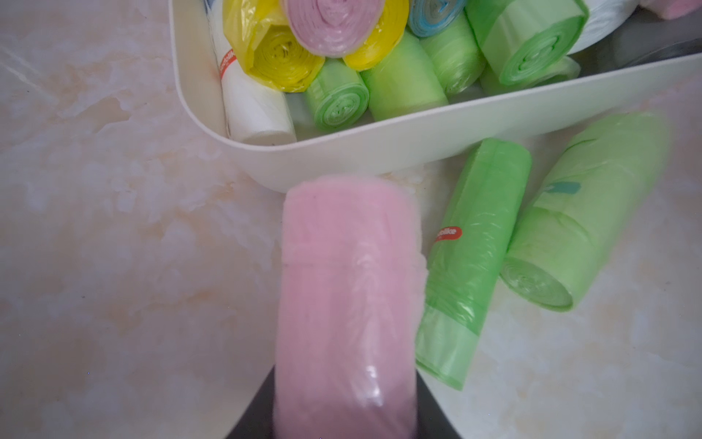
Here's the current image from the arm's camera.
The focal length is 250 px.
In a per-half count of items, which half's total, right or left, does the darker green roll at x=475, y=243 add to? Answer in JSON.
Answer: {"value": "right"}
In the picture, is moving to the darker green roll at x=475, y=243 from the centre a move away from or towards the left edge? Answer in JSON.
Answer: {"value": "away from"}
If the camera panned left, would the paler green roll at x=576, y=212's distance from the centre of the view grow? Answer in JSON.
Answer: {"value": "yes"}
